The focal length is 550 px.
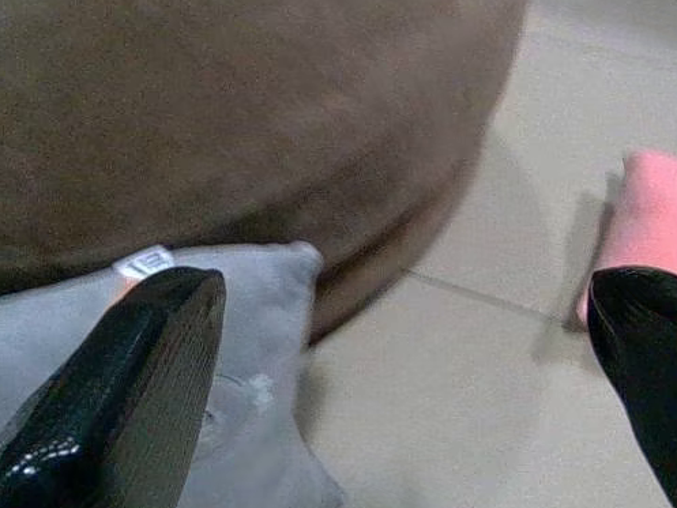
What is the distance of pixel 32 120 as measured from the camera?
1.152 ft

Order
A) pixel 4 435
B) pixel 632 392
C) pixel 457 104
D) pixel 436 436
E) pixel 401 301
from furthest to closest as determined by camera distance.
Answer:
pixel 401 301, pixel 436 436, pixel 457 104, pixel 632 392, pixel 4 435

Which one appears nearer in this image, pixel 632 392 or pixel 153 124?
pixel 632 392

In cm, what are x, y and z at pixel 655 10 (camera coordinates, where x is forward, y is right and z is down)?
(96.8, 57.6, -44.3)

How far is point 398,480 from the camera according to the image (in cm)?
57.9

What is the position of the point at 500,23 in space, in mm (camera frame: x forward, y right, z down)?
(458, 137, -195)

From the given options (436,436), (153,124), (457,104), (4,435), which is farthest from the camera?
(436,436)

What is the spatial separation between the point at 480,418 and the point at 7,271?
47.2 cm

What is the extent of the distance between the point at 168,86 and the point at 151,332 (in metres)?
0.319

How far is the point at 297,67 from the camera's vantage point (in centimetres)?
37.2

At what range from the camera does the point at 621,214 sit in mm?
654

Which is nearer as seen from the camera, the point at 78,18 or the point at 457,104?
the point at 78,18

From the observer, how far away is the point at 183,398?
83 mm

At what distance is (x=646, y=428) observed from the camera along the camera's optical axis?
3.37 inches

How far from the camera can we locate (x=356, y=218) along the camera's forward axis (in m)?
0.448

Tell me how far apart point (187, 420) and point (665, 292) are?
0.075m

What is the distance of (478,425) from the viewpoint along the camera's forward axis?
1.974ft

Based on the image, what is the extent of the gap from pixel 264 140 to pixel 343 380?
36.0 cm

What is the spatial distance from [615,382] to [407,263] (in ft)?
1.933

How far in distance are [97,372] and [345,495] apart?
560mm

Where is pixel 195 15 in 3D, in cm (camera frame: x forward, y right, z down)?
(37.9, -9.8, -16.3)

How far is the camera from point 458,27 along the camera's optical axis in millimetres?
420

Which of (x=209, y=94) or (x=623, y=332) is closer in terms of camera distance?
(x=623, y=332)
